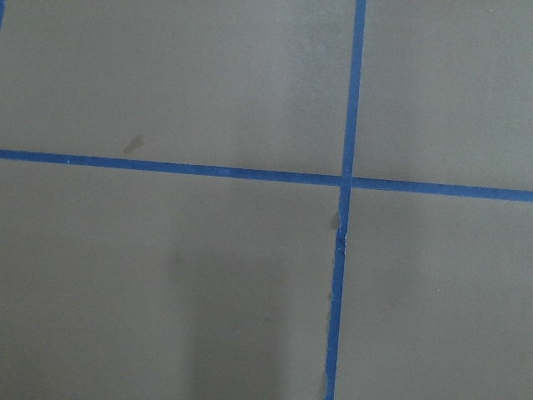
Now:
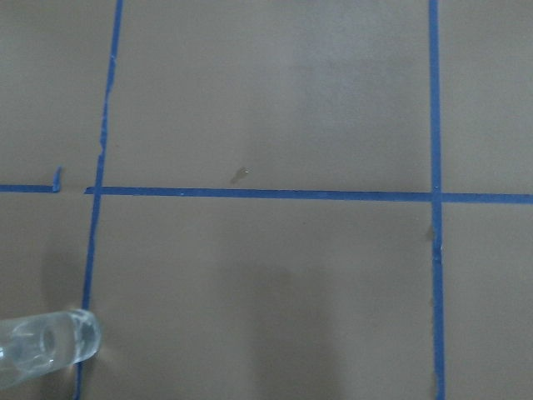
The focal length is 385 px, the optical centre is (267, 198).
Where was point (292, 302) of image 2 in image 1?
[181, 289]
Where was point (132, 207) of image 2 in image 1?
[11, 173]
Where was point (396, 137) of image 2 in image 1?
[310, 112]
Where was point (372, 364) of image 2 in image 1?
[261, 361]
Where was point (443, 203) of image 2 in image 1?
[352, 189]
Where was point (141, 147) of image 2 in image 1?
[27, 104]
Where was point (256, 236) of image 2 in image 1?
[147, 213]
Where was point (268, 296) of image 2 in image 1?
[155, 281]
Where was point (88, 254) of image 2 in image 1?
out of view
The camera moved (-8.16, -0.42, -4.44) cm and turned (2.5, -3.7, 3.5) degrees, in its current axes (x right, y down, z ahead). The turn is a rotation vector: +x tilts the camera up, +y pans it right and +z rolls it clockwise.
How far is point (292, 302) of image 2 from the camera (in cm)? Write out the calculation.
In image 1: (181, 289)
Lens distortion: small
Corrected for the turn = (181, 289) rotated by (-2.5, 3.7, -3.5) degrees = (212, 310)
Parallax in x = 212 - 292 = -80 px
Pixels from centre = 212 - 267 = -55 px
Depth = (focal length * move right - pixels from centre * move ahead) / parallax = (385 * (-8.16) - (-55) * (-4.44)) / (-80) = (-3141.6 - 244.2) / (-80) = -3385.8 / (-80) = 42.3 cm
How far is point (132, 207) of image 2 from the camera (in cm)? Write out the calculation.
In image 1: (11, 173)
Lens distortion: small
Corrected for the turn = (11, 173) rotated by (-2.5, 3.7, -3.5) degrees = (45, 205)
Parallax in x = 45 - 132 = -87 px
Pixels from centre = 45 - 267 = -222 px
Depth = (focal length * move right - pixels from centre * move ahead) / parallax = (385 * (-8.16) - (-222) * (-4.44)) / (-87) = (-3141.6 - 985.68) / (-87) = -4127.28 / (-87) = 47.4 cm
